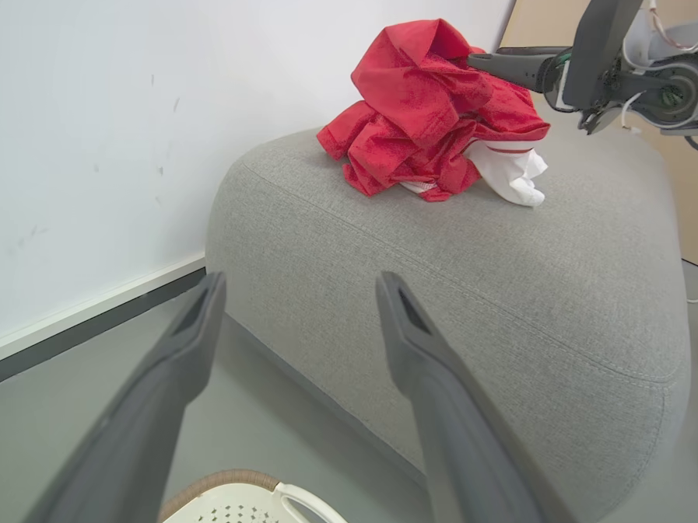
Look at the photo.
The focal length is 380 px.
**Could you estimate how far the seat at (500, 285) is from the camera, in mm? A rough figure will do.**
358

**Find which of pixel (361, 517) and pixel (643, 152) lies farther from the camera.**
pixel (643, 152)

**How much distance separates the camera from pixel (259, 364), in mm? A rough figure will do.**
594

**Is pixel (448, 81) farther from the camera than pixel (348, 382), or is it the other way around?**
pixel (348, 382)

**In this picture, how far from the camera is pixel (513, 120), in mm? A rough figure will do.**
413

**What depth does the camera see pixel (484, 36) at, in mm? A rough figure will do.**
1301

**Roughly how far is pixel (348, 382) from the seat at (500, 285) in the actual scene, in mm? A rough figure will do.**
195

